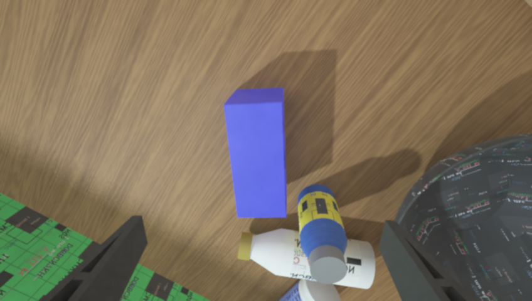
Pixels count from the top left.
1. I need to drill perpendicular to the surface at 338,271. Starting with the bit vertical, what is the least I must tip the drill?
about 0°
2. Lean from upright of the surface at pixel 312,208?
about 0°
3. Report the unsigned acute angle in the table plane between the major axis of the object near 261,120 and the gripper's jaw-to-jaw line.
about 86°
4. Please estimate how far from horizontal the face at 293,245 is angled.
about 62°
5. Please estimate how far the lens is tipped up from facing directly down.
about 24°
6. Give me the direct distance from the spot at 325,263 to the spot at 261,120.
about 0.127m
